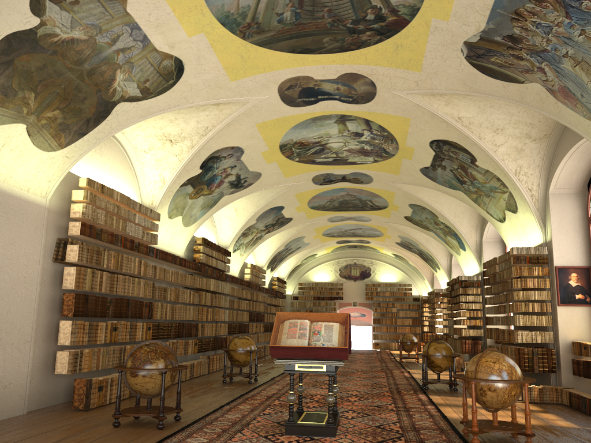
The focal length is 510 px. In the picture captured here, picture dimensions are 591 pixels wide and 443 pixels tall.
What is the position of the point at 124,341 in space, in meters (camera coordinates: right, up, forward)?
(-4.19, -2.68, 12.52)

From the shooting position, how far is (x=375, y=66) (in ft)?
37.0

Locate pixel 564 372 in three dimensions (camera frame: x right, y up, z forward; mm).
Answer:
(6574, -3435, 12495)

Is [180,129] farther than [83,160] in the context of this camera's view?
Yes

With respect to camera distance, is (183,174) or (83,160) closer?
(83,160)

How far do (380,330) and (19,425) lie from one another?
3099cm

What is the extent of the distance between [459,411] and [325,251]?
27741 millimetres

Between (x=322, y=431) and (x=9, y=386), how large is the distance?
5.77m

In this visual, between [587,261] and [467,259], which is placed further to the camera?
[467,259]

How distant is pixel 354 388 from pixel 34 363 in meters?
8.17

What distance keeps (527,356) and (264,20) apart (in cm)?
995

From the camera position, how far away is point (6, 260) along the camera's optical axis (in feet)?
30.3

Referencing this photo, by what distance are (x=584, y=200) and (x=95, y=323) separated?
12277 mm

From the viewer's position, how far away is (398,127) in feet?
47.3

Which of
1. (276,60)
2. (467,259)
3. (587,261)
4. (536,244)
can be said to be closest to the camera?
(276,60)

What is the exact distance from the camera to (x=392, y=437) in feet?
26.7

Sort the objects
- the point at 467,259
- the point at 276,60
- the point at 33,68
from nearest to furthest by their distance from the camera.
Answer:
the point at 33,68 → the point at 276,60 → the point at 467,259

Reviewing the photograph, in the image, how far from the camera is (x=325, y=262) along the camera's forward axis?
1562 inches

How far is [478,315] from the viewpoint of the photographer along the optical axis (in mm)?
20475

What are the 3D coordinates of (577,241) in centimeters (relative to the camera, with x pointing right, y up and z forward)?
(716, -26, 1299)

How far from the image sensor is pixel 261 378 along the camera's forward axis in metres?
16.6

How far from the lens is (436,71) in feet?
35.5

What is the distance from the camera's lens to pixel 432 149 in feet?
49.7
